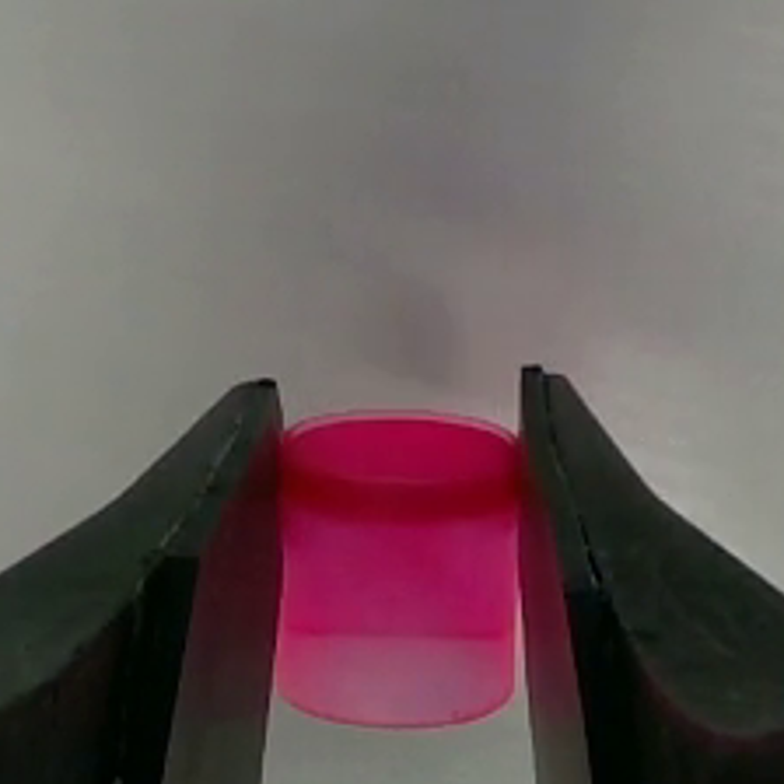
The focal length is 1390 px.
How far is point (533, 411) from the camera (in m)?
0.13
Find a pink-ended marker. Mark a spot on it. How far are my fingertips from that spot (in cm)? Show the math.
Where the fingertips would meet: at (402, 410), depth ~ 14.9 cm
Pink-ended marker: at (400, 502), depth ~ 13.9 cm
Forward = object depth - fingertip depth = 13.9 - 14.9 = -1.0 cm
Right of the fingertips ~ 0.0 cm
Down from the fingertips ~ 0.8 cm
Total distance = sqrt(forward**2 + right**2 + down**2) = sqrt((-1.0)**2 + 0.0**2 + 0.8**2) = 1.3 cm
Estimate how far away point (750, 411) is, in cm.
17.3
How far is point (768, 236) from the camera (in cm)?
16.7
